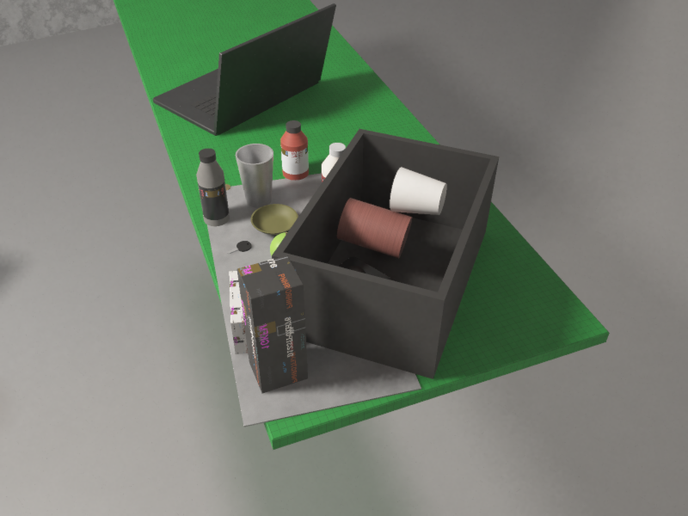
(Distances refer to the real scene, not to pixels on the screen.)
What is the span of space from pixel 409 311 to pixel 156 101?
3.260 feet

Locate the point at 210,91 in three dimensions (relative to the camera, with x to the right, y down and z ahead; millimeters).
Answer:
(-331, -411, 1719)

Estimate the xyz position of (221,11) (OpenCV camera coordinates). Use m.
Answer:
(-0.374, -0.751, 2.120)

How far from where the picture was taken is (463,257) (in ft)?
3.479

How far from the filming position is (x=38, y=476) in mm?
1751

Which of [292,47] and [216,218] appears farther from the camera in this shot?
[292,47]

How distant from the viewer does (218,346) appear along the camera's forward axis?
2075 millimetres

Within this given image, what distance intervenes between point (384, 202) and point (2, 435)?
4.065 ft

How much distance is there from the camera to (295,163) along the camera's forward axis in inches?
56.14

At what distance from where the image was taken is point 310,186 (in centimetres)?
143.8

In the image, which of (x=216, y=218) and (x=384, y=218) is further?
(x=216, y=218)

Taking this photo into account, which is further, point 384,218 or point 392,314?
point 384,218

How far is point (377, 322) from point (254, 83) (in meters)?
0.769

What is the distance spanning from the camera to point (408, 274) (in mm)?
1234

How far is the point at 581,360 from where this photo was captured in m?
2.039

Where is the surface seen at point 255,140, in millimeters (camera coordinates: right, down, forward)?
(-200, -266, 1574)

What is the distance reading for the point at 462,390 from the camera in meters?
1.958

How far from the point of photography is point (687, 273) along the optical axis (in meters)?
2.325

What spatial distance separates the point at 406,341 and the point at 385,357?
0.185ft

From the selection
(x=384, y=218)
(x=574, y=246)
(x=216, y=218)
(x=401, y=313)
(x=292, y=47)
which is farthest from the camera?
(x=574, y=246)

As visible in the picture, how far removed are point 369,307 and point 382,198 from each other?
0.390 metres

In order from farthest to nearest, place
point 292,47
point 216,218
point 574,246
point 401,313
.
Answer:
point 574,246 → point 292,47 → point 216,218 → point 401,313

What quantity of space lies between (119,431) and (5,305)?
66.4 cm
